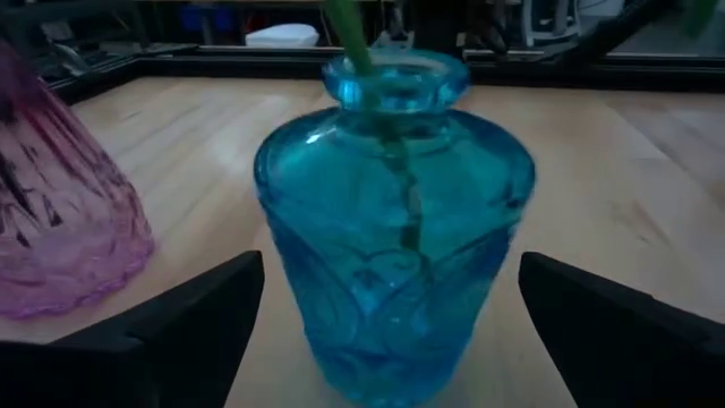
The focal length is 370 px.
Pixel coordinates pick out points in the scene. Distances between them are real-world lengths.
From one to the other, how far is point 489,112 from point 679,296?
21.8 cm

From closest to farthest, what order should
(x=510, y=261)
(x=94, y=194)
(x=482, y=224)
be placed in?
(x=482, y=224)
(x=94, y=194)
(x=510, y=261)

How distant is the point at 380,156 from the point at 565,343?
6.4cm

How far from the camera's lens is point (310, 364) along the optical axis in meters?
0.130

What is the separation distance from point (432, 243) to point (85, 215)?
14.5 cm

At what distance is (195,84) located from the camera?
427 mm

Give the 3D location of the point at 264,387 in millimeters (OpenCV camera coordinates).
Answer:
(-34, 61, 123)

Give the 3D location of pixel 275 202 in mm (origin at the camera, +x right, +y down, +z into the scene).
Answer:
(-19, -1, 79)

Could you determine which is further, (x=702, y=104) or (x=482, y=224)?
(x=702, y=104)

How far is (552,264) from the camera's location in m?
0.096

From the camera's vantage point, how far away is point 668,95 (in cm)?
36.1

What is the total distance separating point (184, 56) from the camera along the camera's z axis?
460 millimetres

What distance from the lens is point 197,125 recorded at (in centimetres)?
32.3

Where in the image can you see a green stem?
(351,36)

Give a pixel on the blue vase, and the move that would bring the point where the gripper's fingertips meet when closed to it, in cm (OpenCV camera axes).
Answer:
(391, 228), offset (-0.5, -1.5, -3.8)

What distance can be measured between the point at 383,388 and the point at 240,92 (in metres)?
0.371

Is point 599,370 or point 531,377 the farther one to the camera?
point 531,377

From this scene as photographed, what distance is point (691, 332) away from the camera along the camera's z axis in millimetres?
61

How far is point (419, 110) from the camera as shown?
0.244 ft
